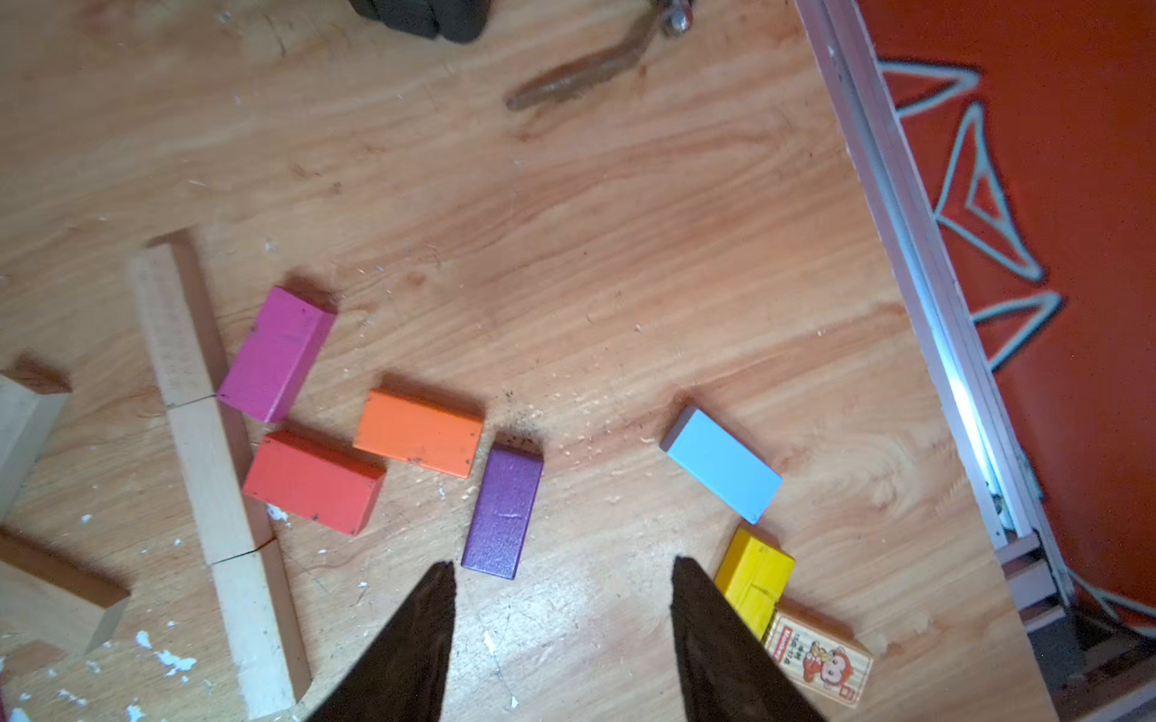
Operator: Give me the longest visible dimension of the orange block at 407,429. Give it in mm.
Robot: 61 mm
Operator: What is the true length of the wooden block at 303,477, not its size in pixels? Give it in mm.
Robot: 63 mm
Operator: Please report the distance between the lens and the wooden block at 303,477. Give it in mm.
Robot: 207 mm
